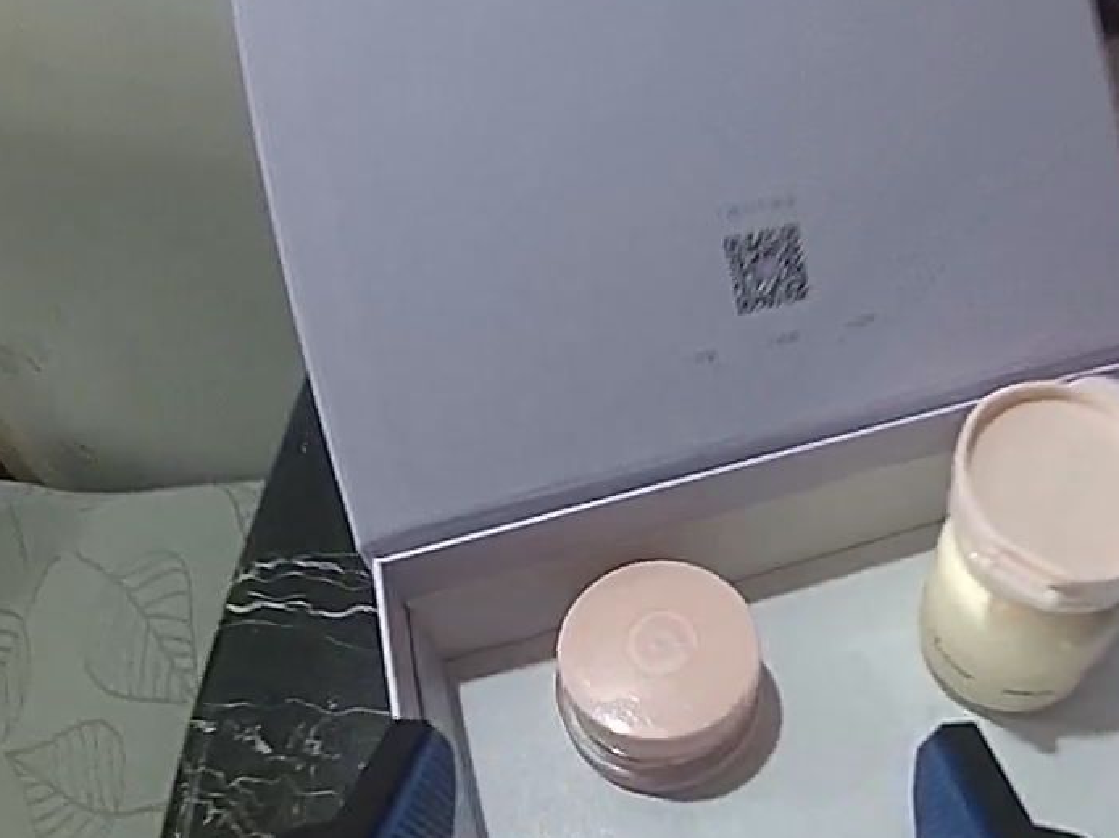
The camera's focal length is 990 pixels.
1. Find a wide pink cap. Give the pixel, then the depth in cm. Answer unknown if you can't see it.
[1060, 553], 21.1 cm
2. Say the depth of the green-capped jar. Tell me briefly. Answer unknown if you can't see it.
unknown
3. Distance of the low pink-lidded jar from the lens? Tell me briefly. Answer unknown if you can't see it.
About 23.8 cm from the camera.
